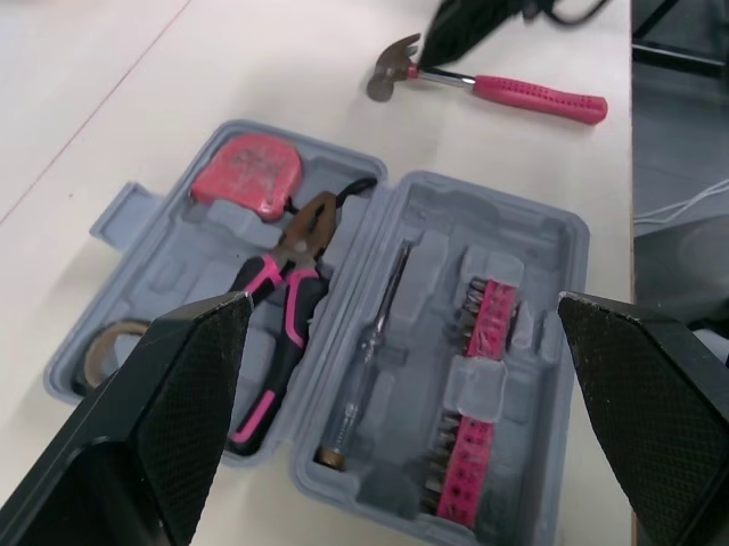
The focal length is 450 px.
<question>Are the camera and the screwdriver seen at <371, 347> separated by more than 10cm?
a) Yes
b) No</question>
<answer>a</answer>
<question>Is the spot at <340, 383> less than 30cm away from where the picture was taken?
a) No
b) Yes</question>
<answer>b</answer>
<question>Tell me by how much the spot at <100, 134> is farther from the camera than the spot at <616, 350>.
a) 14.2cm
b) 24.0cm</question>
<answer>b</answer>
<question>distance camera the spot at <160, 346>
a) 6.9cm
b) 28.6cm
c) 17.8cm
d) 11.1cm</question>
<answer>a</answer>
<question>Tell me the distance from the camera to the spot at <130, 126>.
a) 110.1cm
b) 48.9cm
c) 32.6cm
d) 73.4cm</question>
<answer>c</answer>
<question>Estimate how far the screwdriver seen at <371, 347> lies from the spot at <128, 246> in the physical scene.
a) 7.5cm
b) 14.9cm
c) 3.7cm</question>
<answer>b</answer>
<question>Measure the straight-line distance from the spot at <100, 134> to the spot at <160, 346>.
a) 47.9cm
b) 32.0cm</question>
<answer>b</answer>
